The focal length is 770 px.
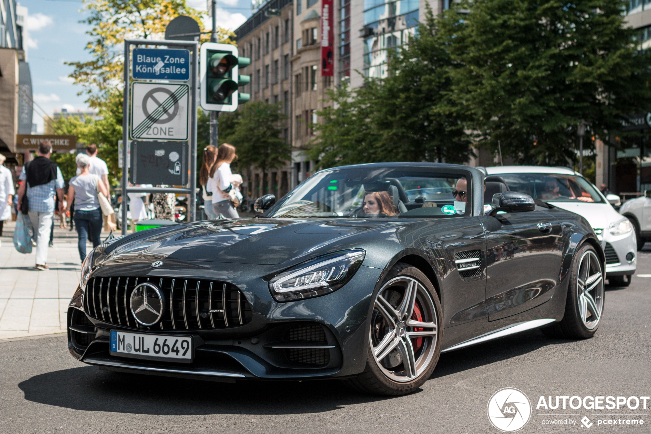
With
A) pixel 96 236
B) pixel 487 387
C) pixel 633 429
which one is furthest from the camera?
pixel 96 236

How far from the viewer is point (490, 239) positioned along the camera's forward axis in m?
4.88

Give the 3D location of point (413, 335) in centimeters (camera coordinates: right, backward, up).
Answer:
(48, -419, -65)

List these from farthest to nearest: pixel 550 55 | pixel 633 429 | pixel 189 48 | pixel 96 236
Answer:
pixel 550 55, pixel 96 236, pixel 189 48, pixel 633 429

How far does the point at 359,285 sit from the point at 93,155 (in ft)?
31.3

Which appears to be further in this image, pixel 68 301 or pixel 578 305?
pixel 68 301

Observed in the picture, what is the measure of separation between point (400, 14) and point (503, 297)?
1664 inches

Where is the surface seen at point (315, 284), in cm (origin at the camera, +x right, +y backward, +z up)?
(-5, -371, -33)

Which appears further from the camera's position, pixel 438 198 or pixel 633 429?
pixel 438 198

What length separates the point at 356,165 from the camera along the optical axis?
18.5ft

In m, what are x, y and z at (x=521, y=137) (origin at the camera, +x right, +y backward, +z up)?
(6.34, -24.77, 2.56)

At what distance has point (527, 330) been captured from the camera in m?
5.75

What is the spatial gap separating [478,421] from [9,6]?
168 feet

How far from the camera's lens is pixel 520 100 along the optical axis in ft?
74.3

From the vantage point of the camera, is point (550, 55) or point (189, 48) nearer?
point (189, 48)

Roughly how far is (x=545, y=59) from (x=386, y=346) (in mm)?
20403

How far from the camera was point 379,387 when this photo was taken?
3.99 meters

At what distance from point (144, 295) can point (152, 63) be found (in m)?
4.65

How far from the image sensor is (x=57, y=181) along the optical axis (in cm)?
1180

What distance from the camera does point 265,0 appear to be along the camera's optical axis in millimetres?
75375

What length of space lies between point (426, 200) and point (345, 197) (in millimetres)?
598

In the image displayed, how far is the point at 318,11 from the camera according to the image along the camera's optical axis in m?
61.2

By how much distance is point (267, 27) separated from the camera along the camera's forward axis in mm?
74312
